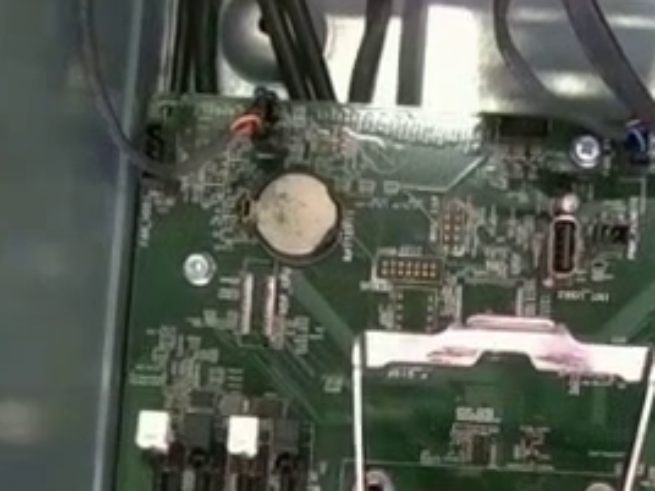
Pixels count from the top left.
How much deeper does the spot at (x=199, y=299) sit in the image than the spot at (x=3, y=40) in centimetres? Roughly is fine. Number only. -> 7
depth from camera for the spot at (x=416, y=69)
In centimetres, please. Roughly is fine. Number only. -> 27
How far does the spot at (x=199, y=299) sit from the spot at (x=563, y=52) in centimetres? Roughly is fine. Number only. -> 12
